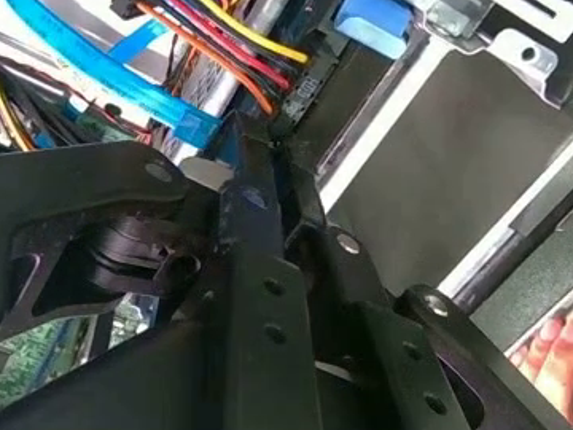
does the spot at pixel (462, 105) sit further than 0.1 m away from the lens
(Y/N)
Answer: Y
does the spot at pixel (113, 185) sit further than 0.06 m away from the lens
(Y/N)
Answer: Y
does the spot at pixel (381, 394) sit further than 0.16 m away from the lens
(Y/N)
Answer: N
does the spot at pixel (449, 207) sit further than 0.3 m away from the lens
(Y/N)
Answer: N
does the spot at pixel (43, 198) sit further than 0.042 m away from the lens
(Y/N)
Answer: Y
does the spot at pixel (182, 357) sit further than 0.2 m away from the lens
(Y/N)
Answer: N
